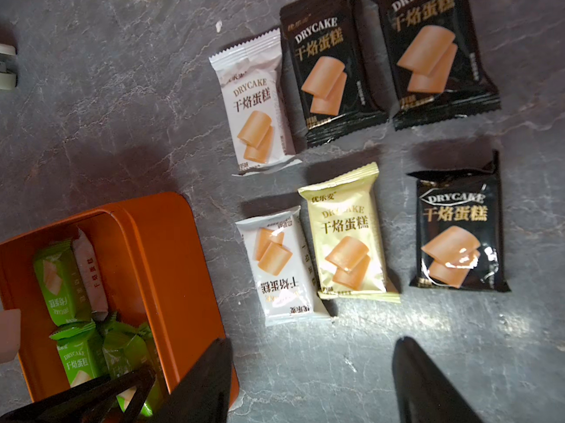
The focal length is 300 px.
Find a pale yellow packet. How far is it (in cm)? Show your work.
Location: (341, 201)
Edges: (337, 176), (358, 298)
Size in pixels = sqrt((358 - 337)^2 + (298 - 176)^2) = 124 px
True size ≈ 7.5 cm
Distance from the camera = focal length * true size / size in pixels = 300 * 7.5 / 124 = 18.1 cm
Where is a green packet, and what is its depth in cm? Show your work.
Location: (55, 265)
Edges: (50, 246), (72, 322)
Size in pixels = sqrt((72 - 50)^2 + (322 - 246)^2) = 79 px
True size ≈ 7.1 cm
Distance from the camera = focal length * true size / size in pixels = 300 * 7.1 / 79 = 27.0 cm
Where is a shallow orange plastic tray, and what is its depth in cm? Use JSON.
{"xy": [143, 232], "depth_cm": 21.5}
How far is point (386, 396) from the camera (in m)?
0.21
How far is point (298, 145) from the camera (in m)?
0.21
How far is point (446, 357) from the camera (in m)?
0.19
